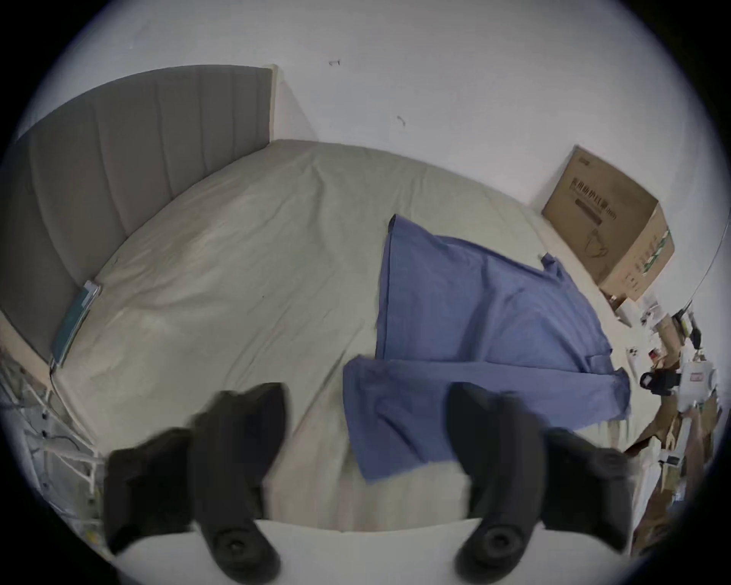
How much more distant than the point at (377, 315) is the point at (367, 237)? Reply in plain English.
Approximately 0.098m.
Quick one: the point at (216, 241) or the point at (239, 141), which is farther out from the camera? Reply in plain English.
Looks like the point at (239, 141).
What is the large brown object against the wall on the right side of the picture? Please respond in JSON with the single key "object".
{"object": "cardboard box"}
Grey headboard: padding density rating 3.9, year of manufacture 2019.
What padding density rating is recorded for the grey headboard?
The recorded padding density rating of the grey headboard is 3.9.
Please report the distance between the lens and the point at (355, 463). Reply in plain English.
Looks like 0.151m.
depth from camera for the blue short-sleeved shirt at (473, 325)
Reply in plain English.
I'd say 0.275m.
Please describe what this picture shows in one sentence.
A blue piece of clothing lies on a bed with a pale cover and a grey padded headboard, with a cardboard box and assorted clutter to the right and dark gripper parts in the foreground.
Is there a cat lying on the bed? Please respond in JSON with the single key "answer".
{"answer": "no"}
